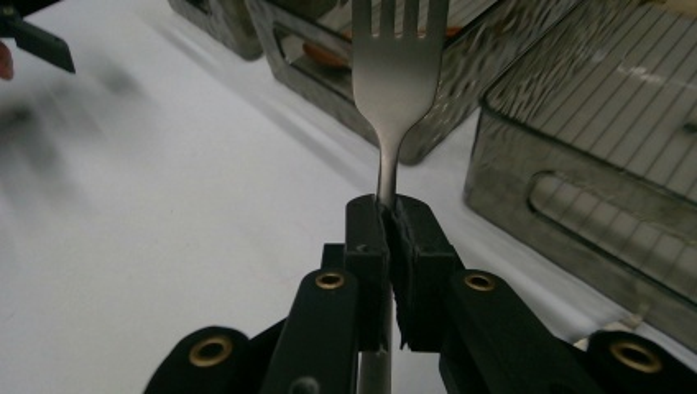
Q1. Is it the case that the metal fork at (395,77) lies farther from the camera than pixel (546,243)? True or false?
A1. False.

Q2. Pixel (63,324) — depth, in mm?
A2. 203 millimeters.

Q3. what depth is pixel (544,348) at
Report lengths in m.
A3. 0.051 meters.

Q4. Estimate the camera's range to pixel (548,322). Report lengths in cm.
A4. 16.6 centimeters.

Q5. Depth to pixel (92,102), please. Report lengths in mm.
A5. 315 millimeters.

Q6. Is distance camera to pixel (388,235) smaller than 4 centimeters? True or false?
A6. False.

